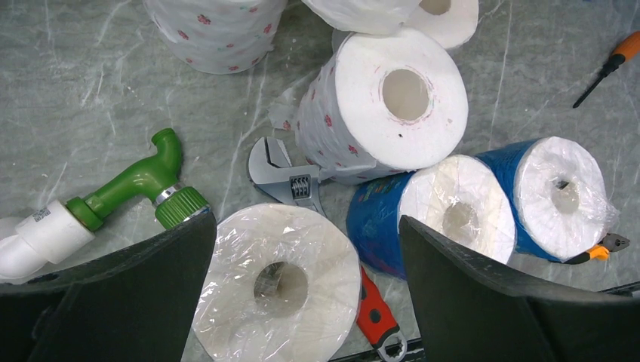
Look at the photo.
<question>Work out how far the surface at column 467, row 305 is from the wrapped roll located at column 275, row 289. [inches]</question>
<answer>5.5 in.</answer>
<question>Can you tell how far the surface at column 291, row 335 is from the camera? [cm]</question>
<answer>20.2 cm.</answer>
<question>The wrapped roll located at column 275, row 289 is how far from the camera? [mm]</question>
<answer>202 mm.</answer>
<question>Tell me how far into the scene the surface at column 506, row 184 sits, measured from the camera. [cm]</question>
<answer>29.0 cm.</answer>
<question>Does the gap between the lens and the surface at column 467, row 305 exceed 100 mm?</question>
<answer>Nope.</answer>
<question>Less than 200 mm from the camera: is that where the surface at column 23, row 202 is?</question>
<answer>Nope.</answer>
